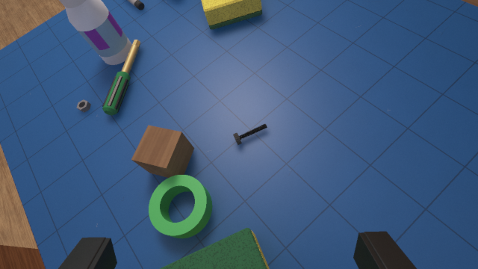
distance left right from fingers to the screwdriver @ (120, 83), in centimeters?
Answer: Roughly 13.4 centimeters to the left.
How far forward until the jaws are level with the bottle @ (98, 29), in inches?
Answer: The bottle @ (98, 29): 10.0 inches.
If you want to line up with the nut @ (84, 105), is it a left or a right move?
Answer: Left, judging by the image.
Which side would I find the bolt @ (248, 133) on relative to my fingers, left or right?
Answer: Hmm, right.
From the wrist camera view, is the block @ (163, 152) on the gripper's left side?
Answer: yes
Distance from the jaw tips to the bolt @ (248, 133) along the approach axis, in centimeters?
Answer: 16.2 centimeters from the fingertips.
